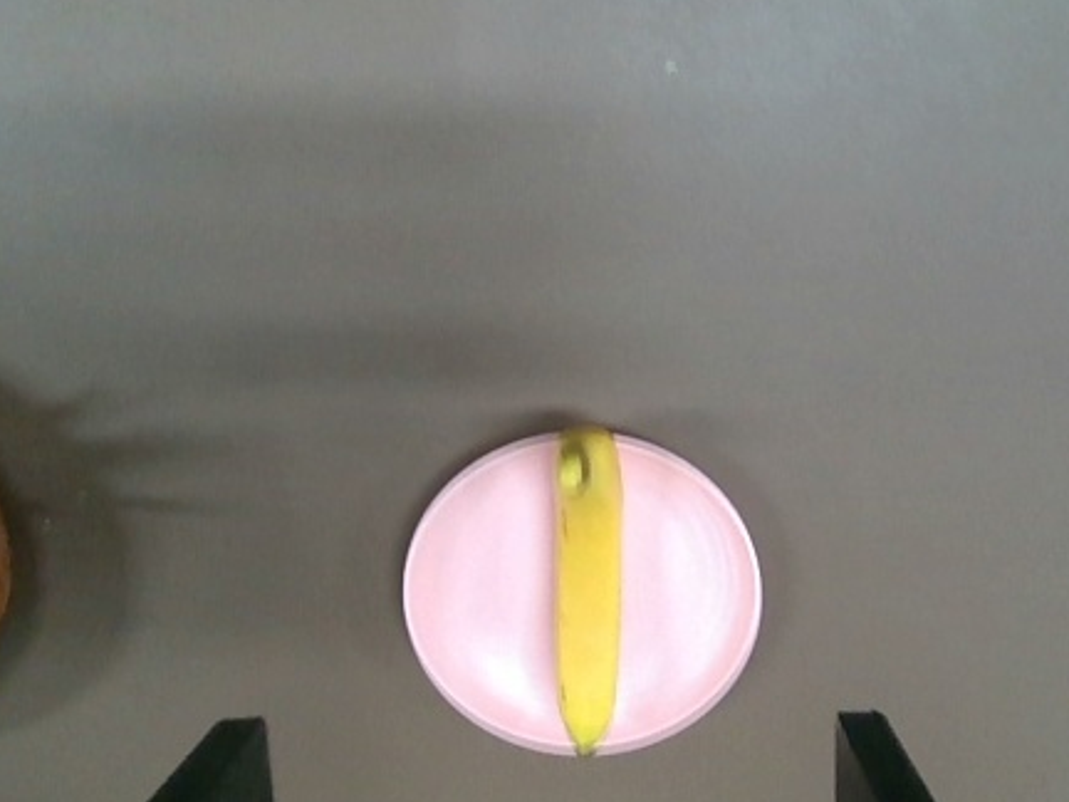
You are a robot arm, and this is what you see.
[request] gripper aperture needed for the banana? A rough figure will do.
[reply] To grasp the banana, the gripper must open about 35 millimetres.
[request] What's the range from the camera to the banana? A rough figure will do.
[reply] Seen from the camera, the banana lies at a depth of 505 millimetres.
[request] Could you tell me how far apart the pink plate at (466, 590) and the banana at (587, 590) really are? A rough figure will do.
[reply] distance from the pink plate to the banana is roughly 78 millimetres
[request] Give me the range from the camera to the pink plate. A rough figure will do.
[reply] By my estimate, the pink plate is 541 millimetres from the camera.
